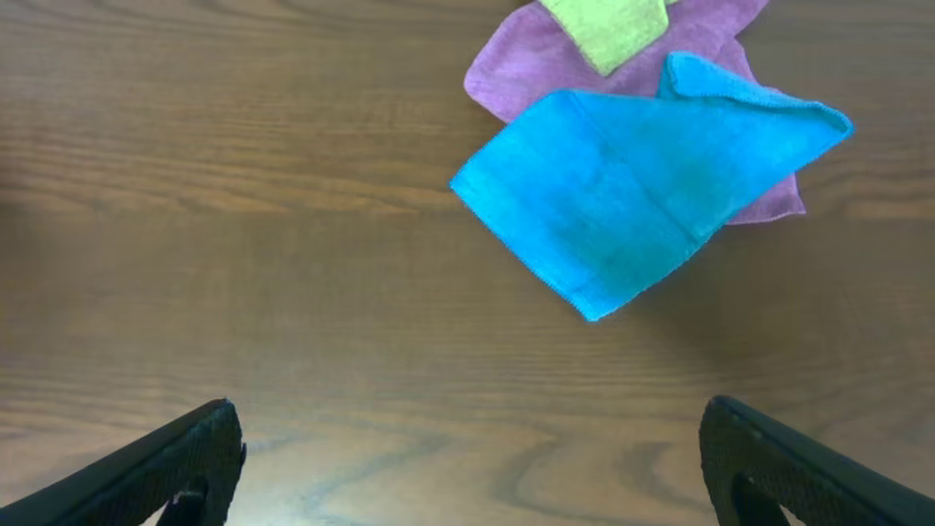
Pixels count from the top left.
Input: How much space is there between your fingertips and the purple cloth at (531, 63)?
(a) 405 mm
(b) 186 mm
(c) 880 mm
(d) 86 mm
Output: (a) 405 mm
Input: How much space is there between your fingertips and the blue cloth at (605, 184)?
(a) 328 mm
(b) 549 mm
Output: (a) 328 mm
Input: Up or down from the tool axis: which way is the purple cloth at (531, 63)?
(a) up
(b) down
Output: (a) up
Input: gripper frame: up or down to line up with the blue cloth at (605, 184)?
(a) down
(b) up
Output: (a) down
